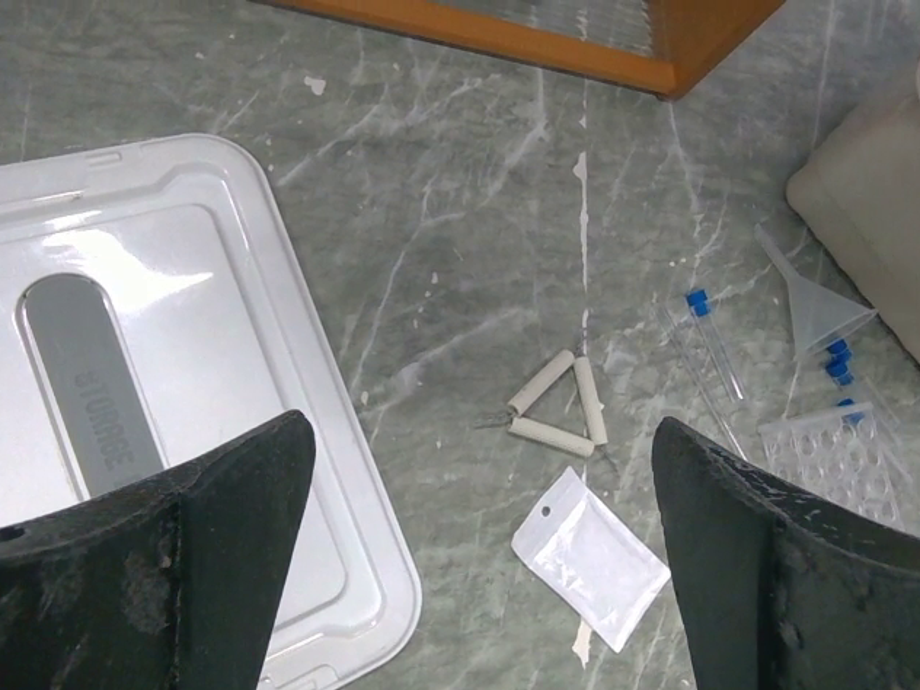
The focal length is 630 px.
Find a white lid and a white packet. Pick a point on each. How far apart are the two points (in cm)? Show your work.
White lid: at (146, 217), depth ≈ 31.4 cm
White packet: at (578, 549), depth ≈ 36.8 cm
Offset across the image ≈ 28.9 cm
Depth offset = 36.8 − 31.4 = 5.4 cm
Straight-line distance = √(offset across the image² + depth offset²) = √(28.9² + 5.4²) = 29.4 cm
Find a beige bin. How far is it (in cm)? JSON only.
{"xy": [904, 171], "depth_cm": 40.0}
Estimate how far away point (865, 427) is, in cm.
47.5
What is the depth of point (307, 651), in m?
0.30
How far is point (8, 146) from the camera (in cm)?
30.9
